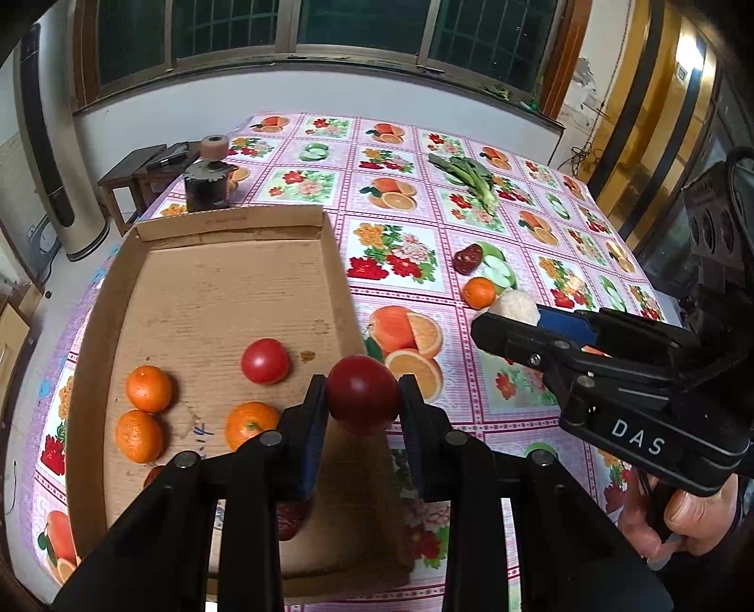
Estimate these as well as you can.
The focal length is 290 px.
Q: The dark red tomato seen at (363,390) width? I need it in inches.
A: 1.1 inches
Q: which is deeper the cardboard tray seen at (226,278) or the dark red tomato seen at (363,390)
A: The cardboard tray
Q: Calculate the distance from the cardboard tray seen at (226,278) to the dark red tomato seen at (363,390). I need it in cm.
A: 19.4 centimetres
